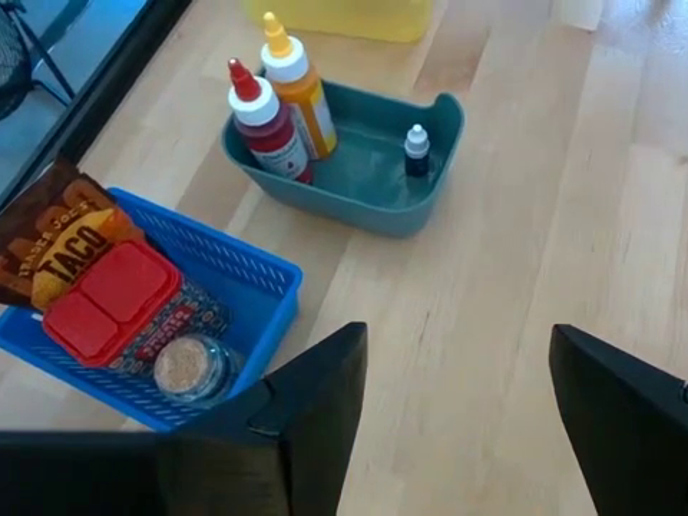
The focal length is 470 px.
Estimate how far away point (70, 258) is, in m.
0.258
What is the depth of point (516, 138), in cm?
38.1
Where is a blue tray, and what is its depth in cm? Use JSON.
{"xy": [245, 277], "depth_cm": 32.1}
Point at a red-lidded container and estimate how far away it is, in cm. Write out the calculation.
Pixel: (134, 306)
Endpoints: (95, 366), (178, 271)
Apparent span = √((178 - 95)² + (366 - 271)²) = 126 px
Actual span ≈ 6.3 cm
Distance from the camera = focal length × actual span / apparent span = 470 × 6.3 / 126 = 23.5 cm
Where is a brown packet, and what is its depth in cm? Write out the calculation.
Pixel: (19, 265)
Endpoints: (2, 212), (71, 285)
Apparent span = √((71 - 2)² + (285 - 212)²) = 100 px
Actual span ≈ 5.5 cm
Distance from the camera = focal length × actual span / apparent span = 470 × 5.5 / 100 = 25.9 cm
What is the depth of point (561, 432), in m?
0.295
